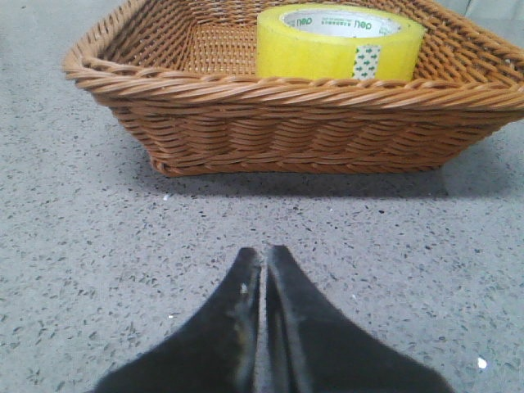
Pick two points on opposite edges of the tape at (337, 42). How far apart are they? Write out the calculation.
Actual size ~ 10.4 cm
Opposite edges: (257, 40), (421, 43)
Size in pixels = sqrt((421 - 257)**2 + (43 - 40)**2) = 164 px
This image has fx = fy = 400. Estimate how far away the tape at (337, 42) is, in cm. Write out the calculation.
Depth = focal length * actual size / size in pixels = 400 * 10.4 / 164 = 25.4 cm
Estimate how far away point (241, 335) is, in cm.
6.7
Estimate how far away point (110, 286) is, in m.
0.17
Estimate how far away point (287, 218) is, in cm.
20.7
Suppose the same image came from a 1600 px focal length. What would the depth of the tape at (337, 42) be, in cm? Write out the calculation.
Depth = focal length * actual size / size in pixels = 1600 * 10.4 / 164 = 101.5 cm
